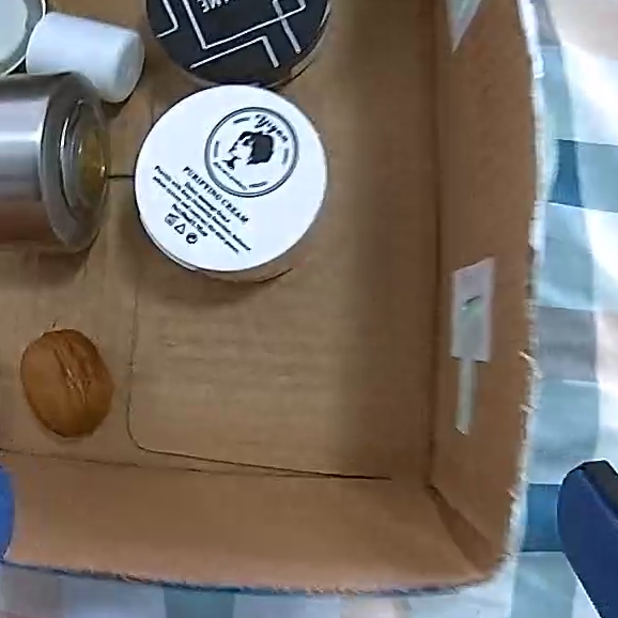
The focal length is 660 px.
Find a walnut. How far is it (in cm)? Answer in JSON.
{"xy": [67, 396], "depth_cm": 24.5}
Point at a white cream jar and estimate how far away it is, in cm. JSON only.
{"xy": [233, 176], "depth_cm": 22.7}
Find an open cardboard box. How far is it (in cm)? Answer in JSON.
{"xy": [488, 150], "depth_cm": 19.3}
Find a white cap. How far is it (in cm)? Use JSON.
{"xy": [87, 56], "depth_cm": 25.4}
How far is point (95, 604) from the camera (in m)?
0.249
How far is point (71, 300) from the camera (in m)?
0.269
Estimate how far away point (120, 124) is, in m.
0.277
